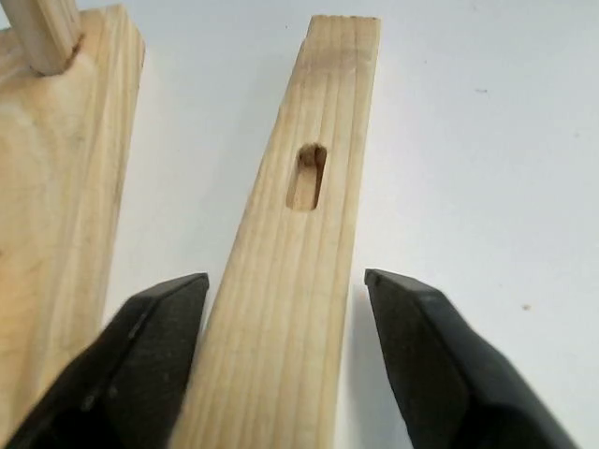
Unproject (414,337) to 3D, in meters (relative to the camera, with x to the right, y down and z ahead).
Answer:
(0.028, 0.022, 0.068)

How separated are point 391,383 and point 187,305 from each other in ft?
0.205

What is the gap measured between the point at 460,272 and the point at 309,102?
0.304 ft

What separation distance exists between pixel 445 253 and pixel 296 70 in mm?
104

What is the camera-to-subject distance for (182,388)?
7.9 cm

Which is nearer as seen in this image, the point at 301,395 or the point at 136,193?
the point at 301,395

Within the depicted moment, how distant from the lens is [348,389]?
0.311 ft

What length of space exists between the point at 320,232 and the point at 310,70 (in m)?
0.084

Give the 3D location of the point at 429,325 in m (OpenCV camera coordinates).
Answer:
(0.029, 0.017, 0.063)

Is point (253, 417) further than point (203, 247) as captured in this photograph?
No

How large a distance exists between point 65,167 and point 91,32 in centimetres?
9.5

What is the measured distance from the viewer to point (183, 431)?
7.0 cm

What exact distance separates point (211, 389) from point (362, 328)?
0.056 meters

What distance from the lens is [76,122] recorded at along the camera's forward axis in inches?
5.01

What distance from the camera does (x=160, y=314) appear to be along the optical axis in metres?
0.070

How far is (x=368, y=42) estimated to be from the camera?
0.444ft

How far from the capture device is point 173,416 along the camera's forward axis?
74mm

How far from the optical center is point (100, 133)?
12.7 cm

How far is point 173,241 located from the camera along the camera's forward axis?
0.384 ft

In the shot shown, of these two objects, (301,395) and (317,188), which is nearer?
(301,395)

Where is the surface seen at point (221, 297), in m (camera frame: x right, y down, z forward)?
(-0.023, 0.015, 0.086)
